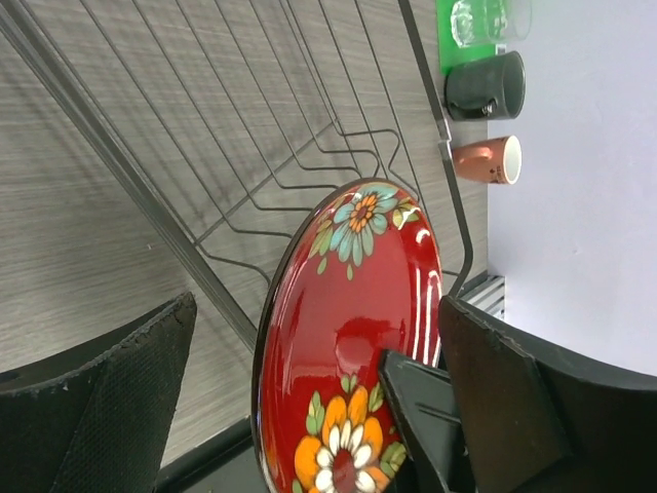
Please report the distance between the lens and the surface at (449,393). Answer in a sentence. The surface at (449,393) is at a depth of 0.233 m.
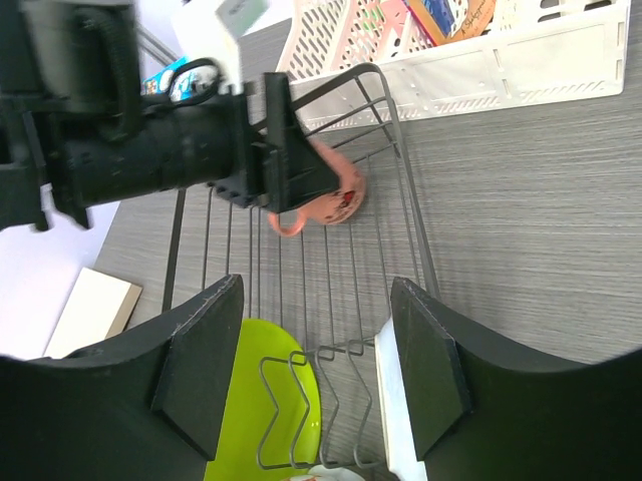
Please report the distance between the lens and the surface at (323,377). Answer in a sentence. The surface at (323,377) is at a depth of 0.374 m.
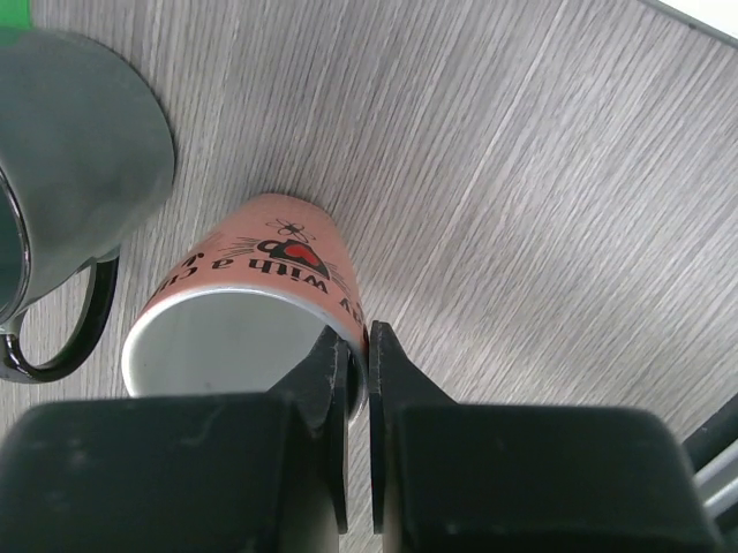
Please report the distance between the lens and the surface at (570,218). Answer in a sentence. The surface at (570,218) is at a depth of 0.180 m.
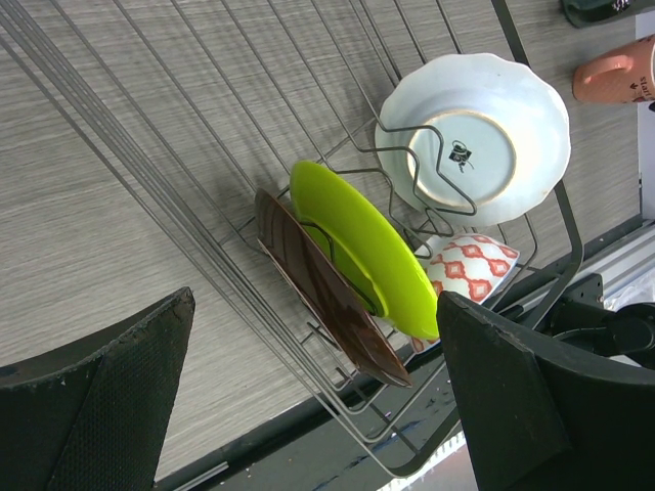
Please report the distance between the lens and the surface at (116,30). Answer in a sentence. The surface at (116,30) is at a depth of 0.256 m.
